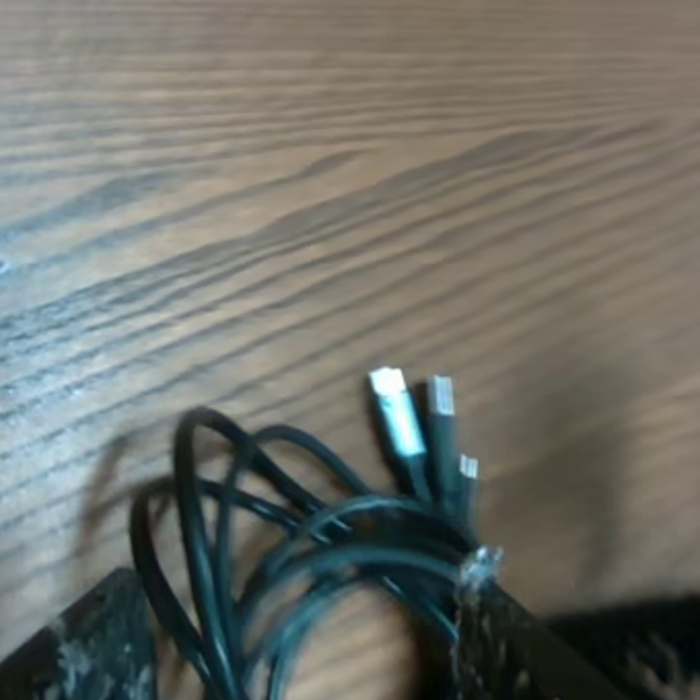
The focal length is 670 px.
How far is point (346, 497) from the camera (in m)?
0.210
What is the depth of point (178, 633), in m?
0.167
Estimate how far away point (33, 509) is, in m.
0.164
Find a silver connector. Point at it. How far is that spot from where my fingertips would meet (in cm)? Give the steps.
Where the fingertips would meet: pixel (306, 608), depth ≈ 9.5 cm
Silver connector: pixel (386, 377), depth ≈ 21.7 cm
Ahead = object depth − fingertip depth = 21.7 − 9.5 = 12.2 cm
Right of the fingertips ≈ 2.5 cm
Down from the fingertips ≈ -3.2 cm
Total distance = √(ahead² + right² + down²) = √(12.2² + 2.5² + (-3.2)²) = 12.9 cm
